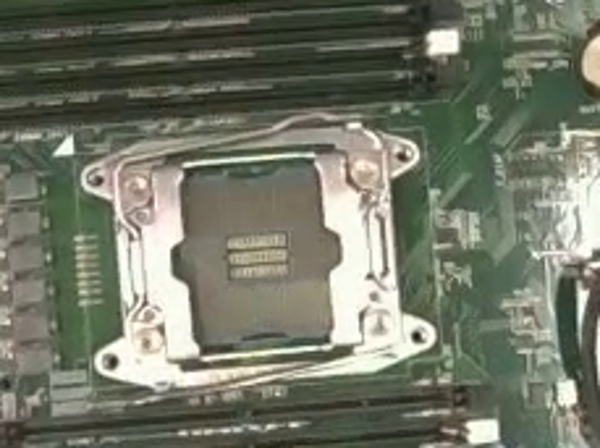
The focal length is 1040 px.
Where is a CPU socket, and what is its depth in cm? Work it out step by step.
Pixel: (258, 234)
Edge pixels: (118, 267), (395, 243)
Size in the image = √((395 - 118)² + (267 - 243)²) = 278 px
True size ≈ 8.4 cm
Distance = focal length × true size / size in the image = 1040 × 8.4 / 278 = 31.4 cm
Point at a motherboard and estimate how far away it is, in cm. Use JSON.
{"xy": [116, 310], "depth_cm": 31.4}
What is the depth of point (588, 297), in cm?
31.5
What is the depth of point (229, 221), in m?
0.31
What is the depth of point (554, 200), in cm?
31.9
